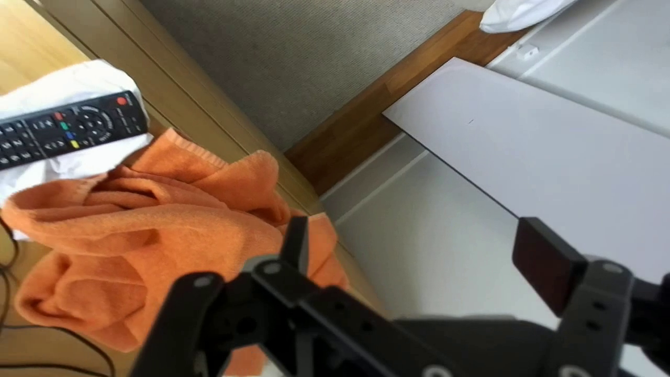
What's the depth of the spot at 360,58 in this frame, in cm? 122.8 cm
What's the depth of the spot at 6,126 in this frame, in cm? 38.7 cm
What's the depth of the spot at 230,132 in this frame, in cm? 78.7 cm
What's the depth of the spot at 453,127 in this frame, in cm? 107.3 cm
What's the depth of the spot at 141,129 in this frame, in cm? 41.7 cm
